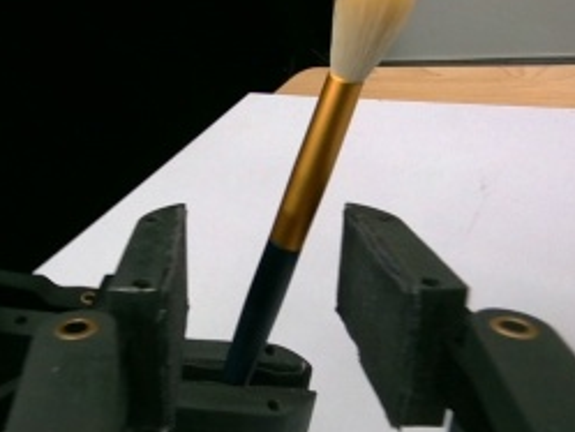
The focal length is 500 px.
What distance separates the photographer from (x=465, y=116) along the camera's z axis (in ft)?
1.433

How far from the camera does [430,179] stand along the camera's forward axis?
0.393 metres

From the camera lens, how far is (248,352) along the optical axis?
0.386 ft

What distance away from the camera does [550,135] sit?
38.3 cm

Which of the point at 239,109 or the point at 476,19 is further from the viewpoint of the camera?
the point at 476,19

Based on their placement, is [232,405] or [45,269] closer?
[232,405]

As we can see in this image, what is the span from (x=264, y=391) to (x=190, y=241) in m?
0.333

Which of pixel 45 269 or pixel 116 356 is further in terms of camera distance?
pixel 45 269

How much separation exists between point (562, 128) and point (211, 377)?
35.1cm

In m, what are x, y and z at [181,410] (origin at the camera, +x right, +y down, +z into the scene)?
(-0.024, 0.044, 0.111)

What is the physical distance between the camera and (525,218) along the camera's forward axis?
1.085 ft

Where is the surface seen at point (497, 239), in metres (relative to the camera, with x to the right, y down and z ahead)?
(0.127, 0.014, 0.325)

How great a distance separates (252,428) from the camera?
11.5 centimetres

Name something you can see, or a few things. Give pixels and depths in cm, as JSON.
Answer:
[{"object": "gold ferrule", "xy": [312, 169], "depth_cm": 9.6}]

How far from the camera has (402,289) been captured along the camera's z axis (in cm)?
7.5

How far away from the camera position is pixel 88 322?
70 mm

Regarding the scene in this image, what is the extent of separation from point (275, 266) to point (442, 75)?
491 millimetres

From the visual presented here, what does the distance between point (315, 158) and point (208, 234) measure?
1.165ft
